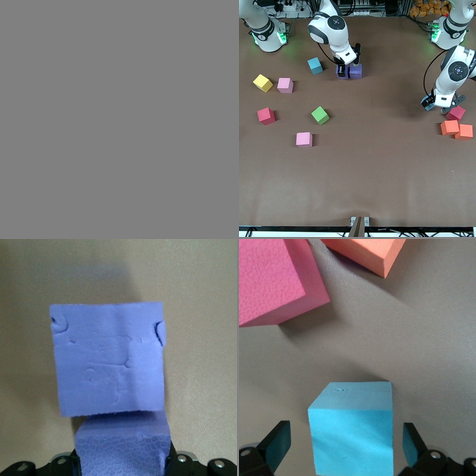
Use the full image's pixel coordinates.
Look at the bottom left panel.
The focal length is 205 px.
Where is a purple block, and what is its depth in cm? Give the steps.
Location: (122, 455)
Endpoints: (76, 453), (169, 451)
Size in the image = sqrt((169 - 76)^2 + (453 - 451)^2) = 93 px
True size: about 5.2 cm
Distance = focal length * true size / size in the image = 205 * 5.2 / 93 = 11.5 cm
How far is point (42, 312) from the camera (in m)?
0.164
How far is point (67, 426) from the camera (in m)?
0.175
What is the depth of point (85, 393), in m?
0.115
